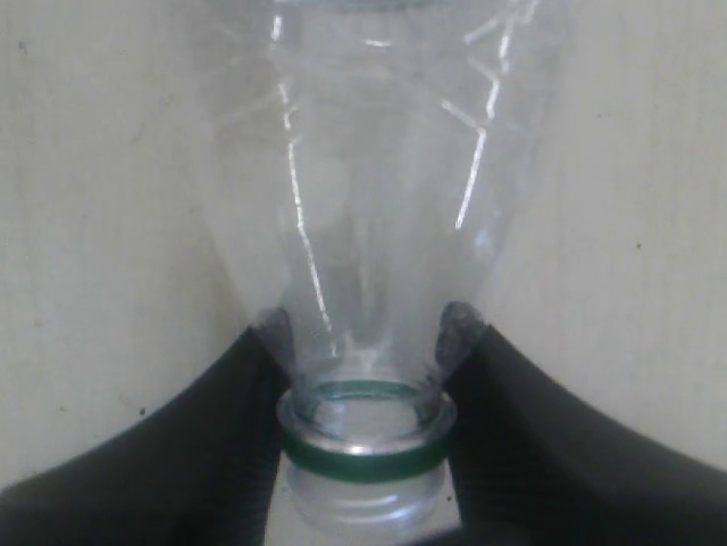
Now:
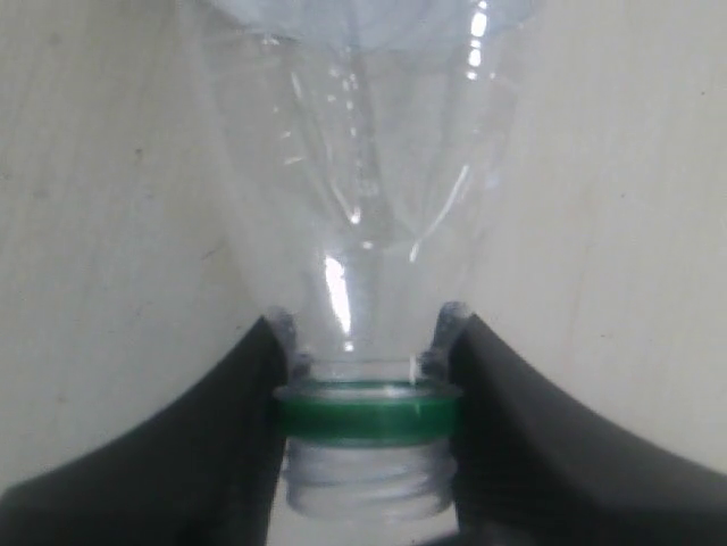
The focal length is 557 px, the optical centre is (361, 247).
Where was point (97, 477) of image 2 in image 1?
on the gripper
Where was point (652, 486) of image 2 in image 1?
on the gripper
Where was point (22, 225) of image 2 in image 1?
out of view
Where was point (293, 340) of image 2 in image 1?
moved
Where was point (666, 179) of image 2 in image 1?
out of view
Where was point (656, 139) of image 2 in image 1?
out of view
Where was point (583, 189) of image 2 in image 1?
out of view
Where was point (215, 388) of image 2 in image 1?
on the gripper
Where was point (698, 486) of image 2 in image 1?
on the gripper
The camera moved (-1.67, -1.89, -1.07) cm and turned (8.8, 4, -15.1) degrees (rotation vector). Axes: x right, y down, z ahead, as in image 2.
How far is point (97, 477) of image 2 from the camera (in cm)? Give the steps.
In image 1: it moves with the camera, so can't triangulate
Depth by eye ≈ 6.5 cm
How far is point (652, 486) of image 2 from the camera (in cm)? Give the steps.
In image 1: it moves with the camera, so can't triangulate
Depth by eye ≈ 5.5 cm
